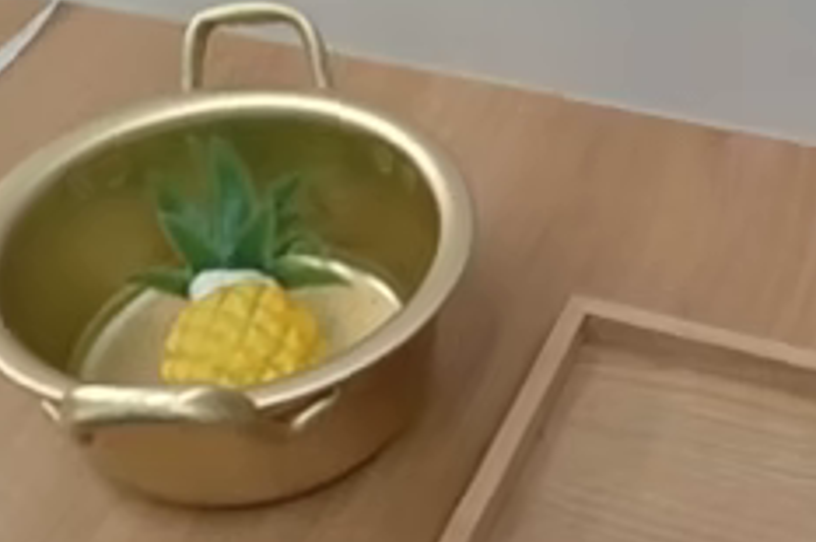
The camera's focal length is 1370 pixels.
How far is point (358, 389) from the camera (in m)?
0.420
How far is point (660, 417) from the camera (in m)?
0.466
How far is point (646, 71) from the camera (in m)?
0.596
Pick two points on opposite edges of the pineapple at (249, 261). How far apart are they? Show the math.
True size ≈ 6.0 cm
Edge pixels: (153, 285), (316, 245)
Apparent size = √((316 − 153)² + (285 − 245)²) = 168 px
